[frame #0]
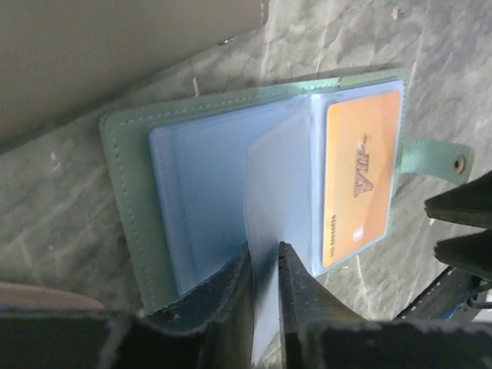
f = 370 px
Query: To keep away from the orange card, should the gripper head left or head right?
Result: left
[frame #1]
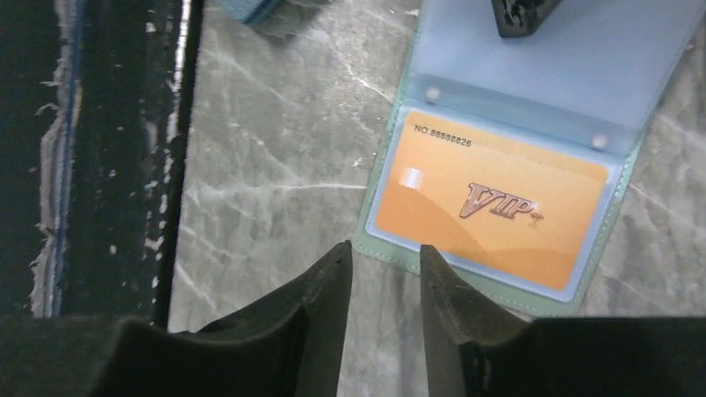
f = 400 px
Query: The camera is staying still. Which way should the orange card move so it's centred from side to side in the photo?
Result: left
